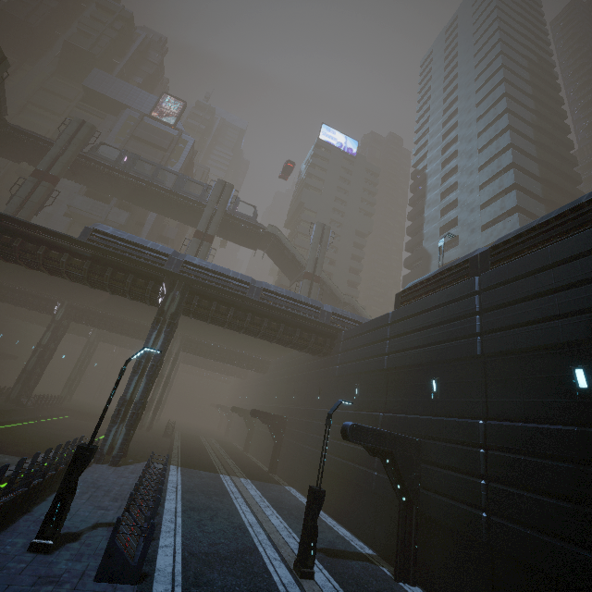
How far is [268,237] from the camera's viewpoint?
1628 inches

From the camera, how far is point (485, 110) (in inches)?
1531

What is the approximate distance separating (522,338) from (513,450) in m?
3.67

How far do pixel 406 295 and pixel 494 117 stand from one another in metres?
33.9

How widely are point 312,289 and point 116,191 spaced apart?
2786cm

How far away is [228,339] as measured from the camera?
3622 centimetres

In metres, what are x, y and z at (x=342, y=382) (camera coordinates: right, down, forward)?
(3.37, 6.24, 21.34)

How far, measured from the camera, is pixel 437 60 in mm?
57094

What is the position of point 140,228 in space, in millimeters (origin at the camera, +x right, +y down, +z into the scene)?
(-24485, -10535, 46500)

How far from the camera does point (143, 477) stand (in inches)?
499

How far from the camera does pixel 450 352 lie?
1287 centimetres

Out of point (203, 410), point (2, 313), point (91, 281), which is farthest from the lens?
point (203, 410)

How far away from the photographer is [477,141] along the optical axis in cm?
3819

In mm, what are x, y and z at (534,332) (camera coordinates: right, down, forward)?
(7971, 1223, 9906)

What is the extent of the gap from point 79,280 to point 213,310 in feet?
30.4

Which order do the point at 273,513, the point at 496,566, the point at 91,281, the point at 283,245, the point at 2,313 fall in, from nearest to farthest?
1. the point at 496,566
2. the point at 273,513
3. the point at 91,281
4. the point at 283,245
5. the point at 2,313

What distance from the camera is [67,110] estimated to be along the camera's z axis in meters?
60.1

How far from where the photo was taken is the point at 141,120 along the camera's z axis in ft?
171

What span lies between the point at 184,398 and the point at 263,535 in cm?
6586

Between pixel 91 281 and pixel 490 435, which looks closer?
pixel 490 435

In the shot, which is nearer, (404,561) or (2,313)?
(404,561)

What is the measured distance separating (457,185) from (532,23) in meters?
34.9

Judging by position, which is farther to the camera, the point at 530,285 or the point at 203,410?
the point at 203,410
